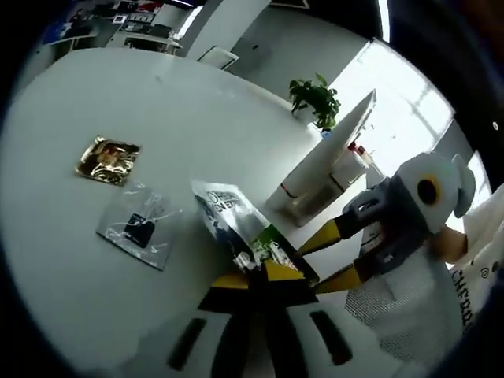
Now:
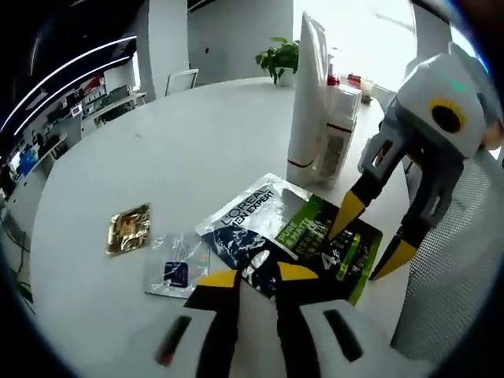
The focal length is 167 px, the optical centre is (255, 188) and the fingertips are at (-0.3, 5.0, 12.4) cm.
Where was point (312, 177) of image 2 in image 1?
[289, 209]
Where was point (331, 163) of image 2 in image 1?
[313, 206]
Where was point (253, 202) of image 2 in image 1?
[228, 199]
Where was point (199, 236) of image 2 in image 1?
[176, 205]
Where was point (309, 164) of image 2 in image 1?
[295, 197]
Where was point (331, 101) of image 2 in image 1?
[342, 161]
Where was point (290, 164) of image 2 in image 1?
[281, 189]
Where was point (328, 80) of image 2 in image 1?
[350, 145]
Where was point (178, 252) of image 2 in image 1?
[149, 210]
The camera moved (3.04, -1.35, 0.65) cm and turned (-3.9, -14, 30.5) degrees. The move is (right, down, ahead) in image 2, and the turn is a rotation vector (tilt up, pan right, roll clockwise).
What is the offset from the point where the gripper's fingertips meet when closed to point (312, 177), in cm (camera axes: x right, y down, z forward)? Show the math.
Same point in image 1: (289, 209)
Lens distortion: small
With the camera's turn undone = (289, 209) rotated by (3.9, 14, -30.5) degrees = (336, 166)
Disparity in x = 336 - 312 = 24 px
Pixels from centre = 336 - 255 = 81 px
Depth = (focal length * move right - pixels from centre * move ahead) / disparity = (167 * 3.04 - 81 * 0.65) / 24 = (507.68 - 52.65) / 24 = 455.03 / 24 = 19.0 cm
Right of the camera: about 6.7 cm
Down from the camera: about -1.3 cm
Offset = (right, down, depth) - fingertips = (6.7, -1.3, 19.0) - (-0.3, 5.0, 12.4) = (7.0, -6.3, 6.6) cm
Between the fingers? no
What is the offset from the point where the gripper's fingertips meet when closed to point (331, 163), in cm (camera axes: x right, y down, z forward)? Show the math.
Same point in image 1: (313, 206)
Lens distortion: too large to triangulate
Estimated depth: about 16.7 cm
Right of the camera: about 8.3 cm
Down from the camera: about -2.7 cm
Offset = (right, down, depth) - fingertips = (8.3, -2.7, 16.7) - (-0.3, 5.0, 12.4) = (8.6, -7.7, 4.3) cm
Between the fingers? no
